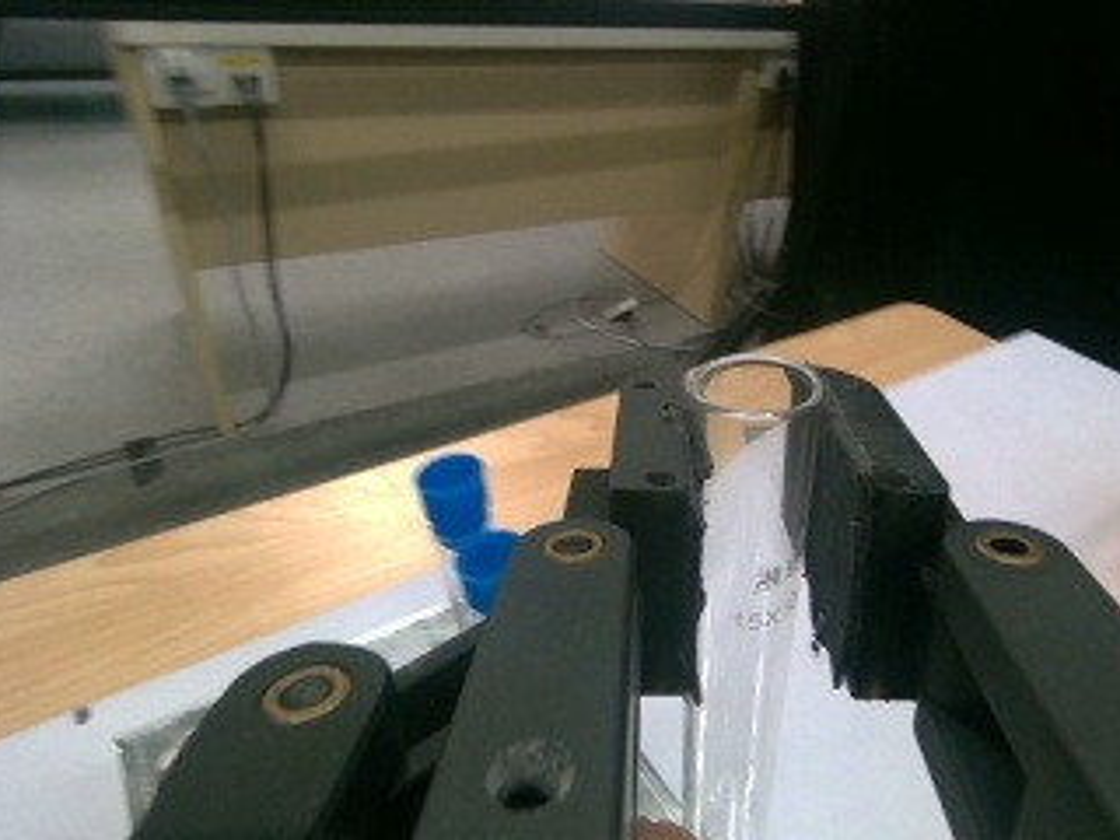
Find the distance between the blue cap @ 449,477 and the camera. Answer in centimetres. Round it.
18 cm or so.
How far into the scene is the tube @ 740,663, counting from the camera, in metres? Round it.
Around 0.10 m.
